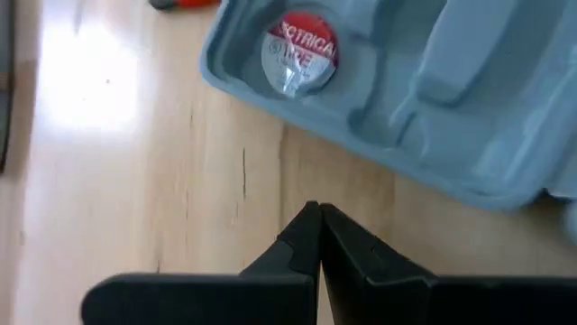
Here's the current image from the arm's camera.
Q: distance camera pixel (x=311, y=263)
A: 6.4 cm
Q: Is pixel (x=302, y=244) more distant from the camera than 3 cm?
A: yep
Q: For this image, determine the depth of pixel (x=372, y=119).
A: 12.5 cm
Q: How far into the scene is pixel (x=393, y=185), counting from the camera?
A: 12.1 cm
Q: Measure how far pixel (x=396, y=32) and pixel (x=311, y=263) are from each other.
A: 10.7 cm
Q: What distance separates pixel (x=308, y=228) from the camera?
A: 8.2 cm
